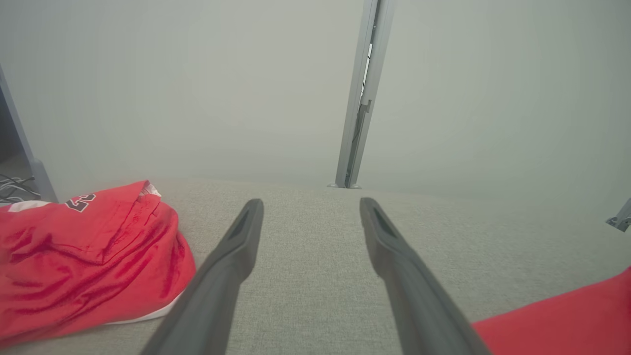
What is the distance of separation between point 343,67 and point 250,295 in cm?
57.7

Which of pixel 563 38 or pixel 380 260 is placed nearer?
pixel 380 260

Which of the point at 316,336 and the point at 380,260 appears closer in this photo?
the point at 380,260

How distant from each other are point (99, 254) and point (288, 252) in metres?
0.18

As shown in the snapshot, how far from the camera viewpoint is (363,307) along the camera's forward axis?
0.23 meters

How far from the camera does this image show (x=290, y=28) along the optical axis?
590 millimetres

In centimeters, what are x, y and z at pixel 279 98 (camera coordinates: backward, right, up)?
(-65.9, -9.3, 19.9)

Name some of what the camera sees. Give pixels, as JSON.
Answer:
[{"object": "garment", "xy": [567, 320]}]

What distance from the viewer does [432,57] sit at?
0.64 metres

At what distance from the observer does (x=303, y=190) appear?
0.45 meters

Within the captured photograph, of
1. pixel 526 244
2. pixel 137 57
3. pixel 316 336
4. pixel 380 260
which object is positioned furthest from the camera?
pixel 137 57

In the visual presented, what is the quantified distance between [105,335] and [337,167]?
0.63 metres

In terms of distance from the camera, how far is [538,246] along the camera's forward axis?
0.35 meters

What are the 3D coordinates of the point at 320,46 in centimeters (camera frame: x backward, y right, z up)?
(-61.1, 1.6, 31.9)

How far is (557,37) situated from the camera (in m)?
0.61

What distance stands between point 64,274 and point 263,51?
0.57 meters

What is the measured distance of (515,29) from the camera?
1.997 ft

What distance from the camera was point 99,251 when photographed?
21.7cm
